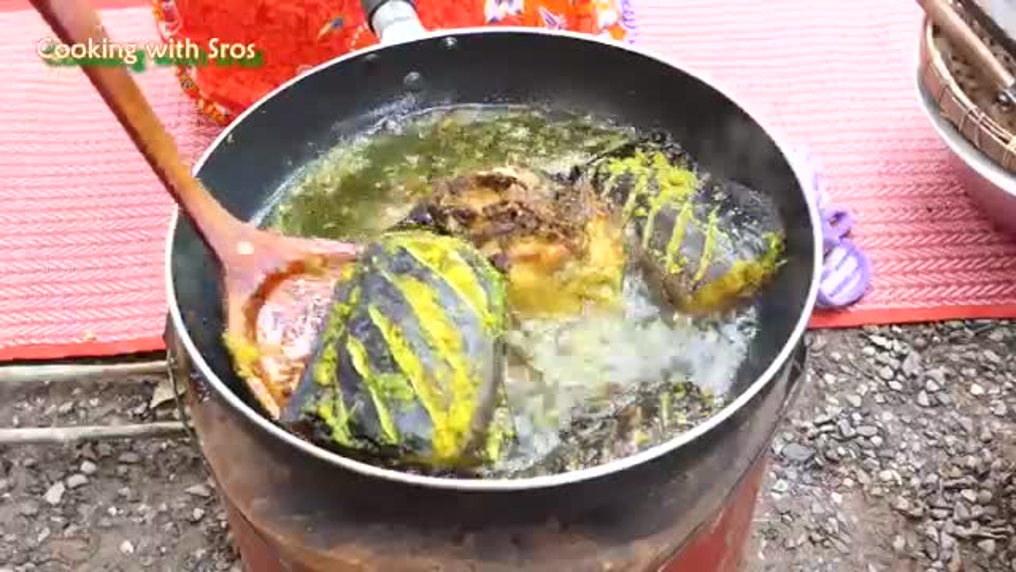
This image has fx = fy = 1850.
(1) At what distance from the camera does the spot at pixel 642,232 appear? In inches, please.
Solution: 41.2
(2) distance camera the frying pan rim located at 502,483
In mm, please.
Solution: 877
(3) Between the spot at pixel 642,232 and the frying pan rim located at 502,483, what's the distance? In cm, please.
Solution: 22.4
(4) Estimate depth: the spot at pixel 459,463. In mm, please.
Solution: 929
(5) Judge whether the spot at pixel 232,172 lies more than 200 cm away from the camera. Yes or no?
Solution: No.
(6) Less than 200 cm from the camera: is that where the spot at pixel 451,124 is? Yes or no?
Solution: Yes.
